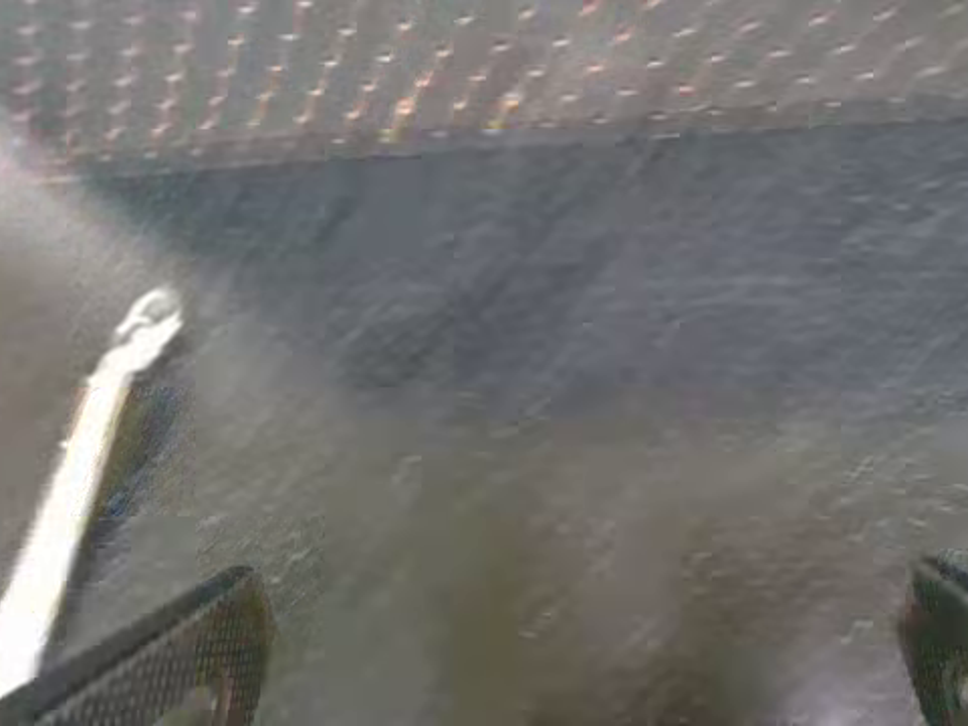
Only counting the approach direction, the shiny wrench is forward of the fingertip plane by 8 centimetres.
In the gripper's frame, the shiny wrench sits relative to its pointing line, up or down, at 11 centimetres down.
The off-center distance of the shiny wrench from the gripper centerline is 20 centimetres to the left.
